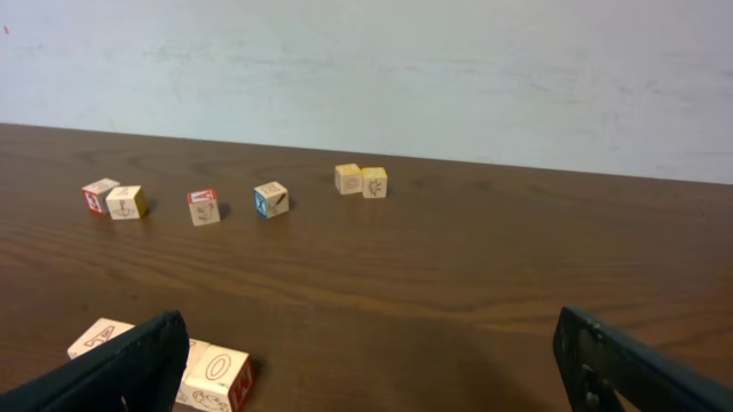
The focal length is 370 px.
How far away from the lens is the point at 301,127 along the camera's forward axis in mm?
594

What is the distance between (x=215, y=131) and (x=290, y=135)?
13.2cm

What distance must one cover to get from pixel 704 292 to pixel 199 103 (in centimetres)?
69.1

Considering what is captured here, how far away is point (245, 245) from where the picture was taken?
391 millimetres

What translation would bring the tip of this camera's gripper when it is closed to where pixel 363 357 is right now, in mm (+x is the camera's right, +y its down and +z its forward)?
(1, 81, 185)

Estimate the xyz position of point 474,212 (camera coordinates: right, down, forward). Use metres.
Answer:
(0.139, 0.010, 0.464)

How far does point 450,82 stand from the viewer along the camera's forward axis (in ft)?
1.709

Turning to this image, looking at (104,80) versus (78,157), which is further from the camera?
(104,80)

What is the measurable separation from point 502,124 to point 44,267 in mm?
568

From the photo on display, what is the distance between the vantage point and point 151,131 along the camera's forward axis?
0.647 m

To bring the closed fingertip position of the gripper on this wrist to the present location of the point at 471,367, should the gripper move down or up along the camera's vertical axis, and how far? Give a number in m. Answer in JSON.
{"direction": "down", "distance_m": 0.087}

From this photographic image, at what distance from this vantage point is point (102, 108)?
2.106 ft

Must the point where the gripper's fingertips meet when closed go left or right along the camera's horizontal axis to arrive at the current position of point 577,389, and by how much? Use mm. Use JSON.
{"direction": "right", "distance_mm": 48}

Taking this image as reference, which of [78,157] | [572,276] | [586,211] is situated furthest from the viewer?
[78,157]

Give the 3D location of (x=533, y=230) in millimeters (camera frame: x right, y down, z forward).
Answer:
(199, 31, 433)

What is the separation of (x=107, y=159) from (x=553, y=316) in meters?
0.623

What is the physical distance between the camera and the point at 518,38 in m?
0.481

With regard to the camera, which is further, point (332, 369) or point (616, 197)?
point (616, 197)

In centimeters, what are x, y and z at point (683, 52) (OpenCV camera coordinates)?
(40.4, -19.3, 46.5)

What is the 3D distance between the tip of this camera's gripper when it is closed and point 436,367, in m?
0.206

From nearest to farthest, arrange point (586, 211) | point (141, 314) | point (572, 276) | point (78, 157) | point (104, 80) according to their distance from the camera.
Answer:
1. point (141, 314)
2. point (572, 276)
3. point (586, 211)
4. point (78, 157)
5. point (104, 80)

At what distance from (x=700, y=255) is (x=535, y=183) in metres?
0.198

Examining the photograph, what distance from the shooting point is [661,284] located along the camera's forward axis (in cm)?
36.1

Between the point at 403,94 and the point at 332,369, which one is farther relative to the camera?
the point at 403,94

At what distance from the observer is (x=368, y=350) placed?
0.934ft

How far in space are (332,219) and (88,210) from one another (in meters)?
0.289

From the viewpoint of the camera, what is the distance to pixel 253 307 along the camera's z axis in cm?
31.8
